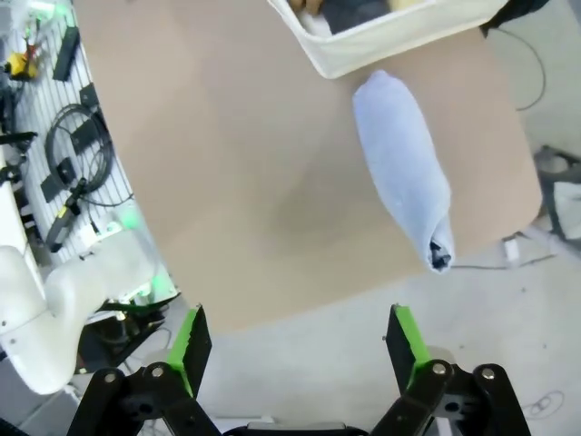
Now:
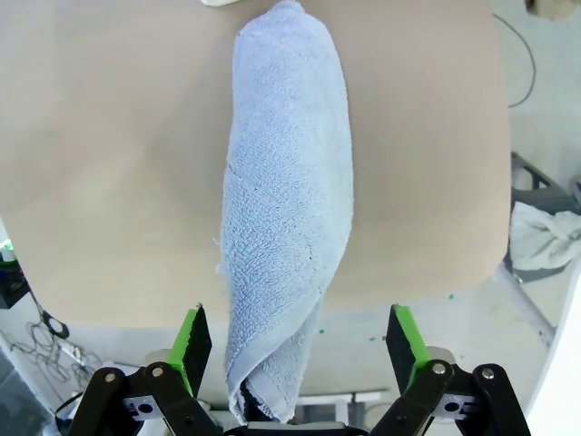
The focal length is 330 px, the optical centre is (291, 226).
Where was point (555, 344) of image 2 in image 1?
out of view
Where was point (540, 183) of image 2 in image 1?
[573, 164]
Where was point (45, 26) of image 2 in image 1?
[197, 100]
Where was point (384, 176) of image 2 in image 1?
[454, 164]
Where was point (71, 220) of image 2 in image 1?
[239, 240]
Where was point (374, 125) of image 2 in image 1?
[441, 135]
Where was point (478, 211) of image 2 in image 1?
[516, 173]
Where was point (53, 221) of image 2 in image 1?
[221, 244]
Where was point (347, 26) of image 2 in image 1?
[412, 80]
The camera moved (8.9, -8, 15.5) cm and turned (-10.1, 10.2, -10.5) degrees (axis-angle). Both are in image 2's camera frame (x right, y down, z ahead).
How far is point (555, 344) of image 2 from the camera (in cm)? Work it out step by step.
Same point in image 1: out of view, so can't triangulate
Depth ≈ 35.7 cm
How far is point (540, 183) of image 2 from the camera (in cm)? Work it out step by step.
Same point in image 1: (573, 164)
Lens distortion: too large to triangulate
Depth ≈ 94.2 cm
